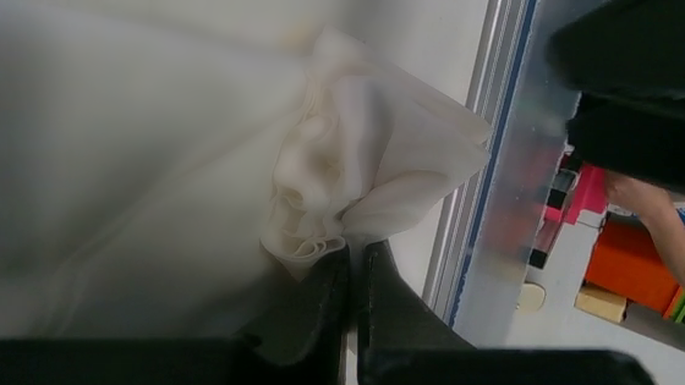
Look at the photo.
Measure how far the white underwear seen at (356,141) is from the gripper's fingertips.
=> 4.1 cm.
